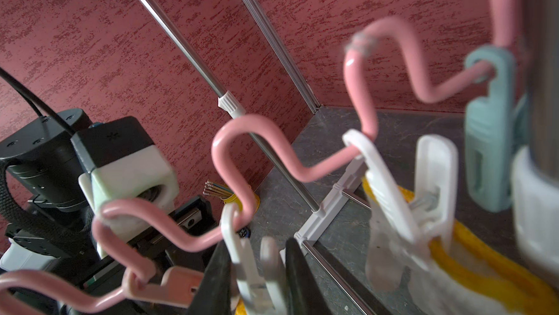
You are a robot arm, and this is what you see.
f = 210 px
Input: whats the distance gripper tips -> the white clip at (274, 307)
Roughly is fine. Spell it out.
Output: two centimetres
